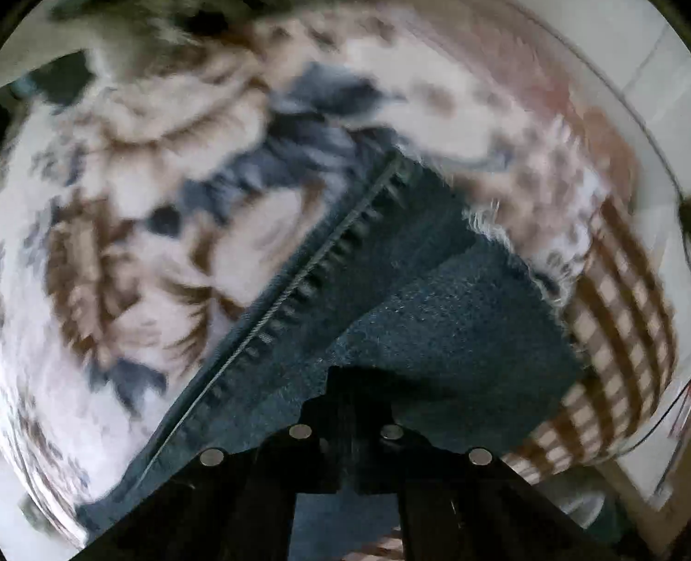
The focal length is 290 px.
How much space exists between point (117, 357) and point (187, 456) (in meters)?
0.088

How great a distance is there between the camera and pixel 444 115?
125 mm

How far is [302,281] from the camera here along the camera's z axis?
0.132m

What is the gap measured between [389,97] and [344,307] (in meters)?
0.114

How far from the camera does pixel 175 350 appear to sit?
144mm

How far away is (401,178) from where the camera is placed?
12.5cm

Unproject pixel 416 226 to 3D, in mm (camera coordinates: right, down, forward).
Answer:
(32, -25, 125)

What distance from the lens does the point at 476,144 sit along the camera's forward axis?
12.5 centimetres

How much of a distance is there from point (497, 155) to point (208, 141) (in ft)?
0.529

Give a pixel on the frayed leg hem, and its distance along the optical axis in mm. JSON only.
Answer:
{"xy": [513, 245], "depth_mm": 126}

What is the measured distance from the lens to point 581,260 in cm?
12.1

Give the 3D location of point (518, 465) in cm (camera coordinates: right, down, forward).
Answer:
(11.7, 12.0, 13.1)

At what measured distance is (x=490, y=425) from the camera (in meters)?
0.126

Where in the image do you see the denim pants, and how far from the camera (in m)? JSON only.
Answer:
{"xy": [439, 288], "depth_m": 0.124}

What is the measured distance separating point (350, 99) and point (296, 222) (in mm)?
75

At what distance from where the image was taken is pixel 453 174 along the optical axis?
0.127 m
